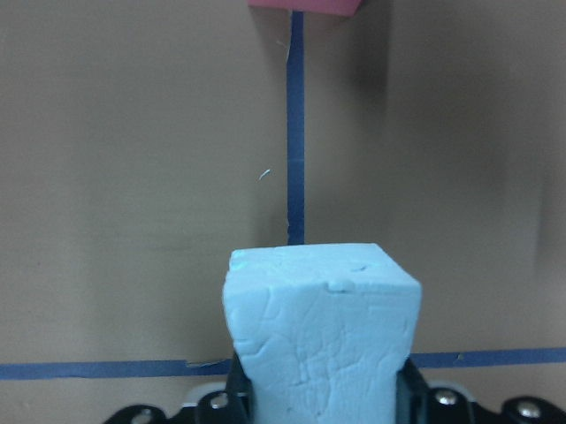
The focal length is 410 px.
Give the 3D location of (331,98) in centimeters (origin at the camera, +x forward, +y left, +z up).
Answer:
(23.2, -2.6, 6.5)

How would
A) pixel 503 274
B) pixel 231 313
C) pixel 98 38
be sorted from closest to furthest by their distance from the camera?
pixel 231 313 → pixel 98 38 → pixel 503 274

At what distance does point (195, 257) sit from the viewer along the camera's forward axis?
0.236 m

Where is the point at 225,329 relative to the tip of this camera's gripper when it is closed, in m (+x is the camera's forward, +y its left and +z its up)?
(0.081, 0.048, -0.010)

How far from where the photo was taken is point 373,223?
9.45 inches

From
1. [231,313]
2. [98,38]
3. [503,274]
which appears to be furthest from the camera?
[503,274]

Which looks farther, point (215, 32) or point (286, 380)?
point (215, 32)

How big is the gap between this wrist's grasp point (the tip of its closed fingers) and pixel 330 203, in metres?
0.101

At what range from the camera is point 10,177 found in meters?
0.226

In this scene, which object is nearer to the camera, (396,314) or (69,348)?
(396,314)

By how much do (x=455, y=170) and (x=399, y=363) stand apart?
5.80 inches

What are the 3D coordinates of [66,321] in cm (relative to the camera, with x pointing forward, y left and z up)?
(23.5, 12.6, -6.2)

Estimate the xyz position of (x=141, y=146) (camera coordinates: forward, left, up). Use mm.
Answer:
(229, 80, 38)

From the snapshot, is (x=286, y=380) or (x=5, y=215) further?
(x=5, y=215)

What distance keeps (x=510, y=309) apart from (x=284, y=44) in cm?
20.7

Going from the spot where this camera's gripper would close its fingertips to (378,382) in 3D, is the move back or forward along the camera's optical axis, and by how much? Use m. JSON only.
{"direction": "back", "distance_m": 0.032}

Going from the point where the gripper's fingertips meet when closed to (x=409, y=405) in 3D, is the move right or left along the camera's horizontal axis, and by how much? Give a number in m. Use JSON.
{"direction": "right", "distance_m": 0.021}

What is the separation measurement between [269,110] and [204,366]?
153 mm

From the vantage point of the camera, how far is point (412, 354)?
0.249 meters

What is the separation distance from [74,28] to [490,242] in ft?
0.869

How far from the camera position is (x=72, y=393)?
23.9cm

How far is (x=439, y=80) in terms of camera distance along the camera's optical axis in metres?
0.234

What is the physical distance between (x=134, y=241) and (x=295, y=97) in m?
0.122

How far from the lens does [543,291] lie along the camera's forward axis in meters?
0.250

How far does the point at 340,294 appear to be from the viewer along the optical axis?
126mm

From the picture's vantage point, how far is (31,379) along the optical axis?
23.7 centimetres

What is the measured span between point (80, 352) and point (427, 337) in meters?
0.205
